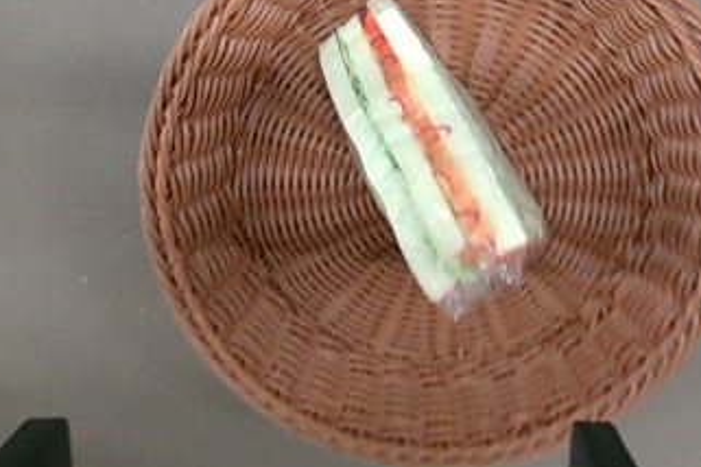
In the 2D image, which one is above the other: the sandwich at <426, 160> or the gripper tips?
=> the sandwich at <426, 160>
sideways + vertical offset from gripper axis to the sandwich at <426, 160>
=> right 29 millimetres, then up 20 millimetres
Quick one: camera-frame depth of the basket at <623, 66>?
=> 432 millimetres
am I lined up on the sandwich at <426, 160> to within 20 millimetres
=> no
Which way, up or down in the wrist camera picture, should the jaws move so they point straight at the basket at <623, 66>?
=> up
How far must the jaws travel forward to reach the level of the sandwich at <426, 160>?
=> 200 millimetres
